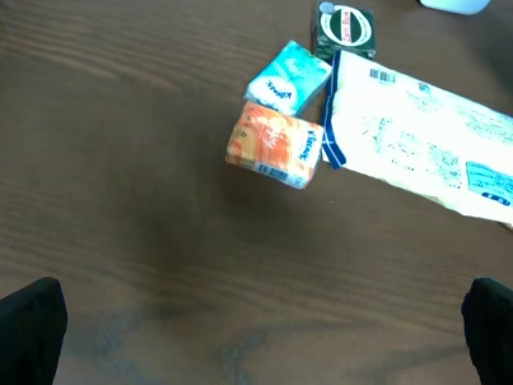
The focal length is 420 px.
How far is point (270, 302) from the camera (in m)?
0.314
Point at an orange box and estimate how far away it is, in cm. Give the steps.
Position in the image: (274, 144)
Endpoints: (233, 131), (318, 160)
Size in pixels = √((318 − 233)² + (160 − 131)²) = 90 px
Real size ≈ 7.4 cm
Depth = focal length × real size ÷ size in pixels = 420 × 7.4 ÷ 90 = 34.5 cm
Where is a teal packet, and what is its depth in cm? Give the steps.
Position in the image: (285, 86)
Endpoints: (269, 66), (310, 100)
Size in pixels = √((310 − 269)² + (100 − 66)²) = 53 px
Real size ≈ 4.9 cm
Depth = focal length × real size ÷ size in pixels = 420 × 4.9 ÷ 53 = 38.8 cm
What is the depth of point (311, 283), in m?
0.327
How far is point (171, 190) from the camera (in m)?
0.339
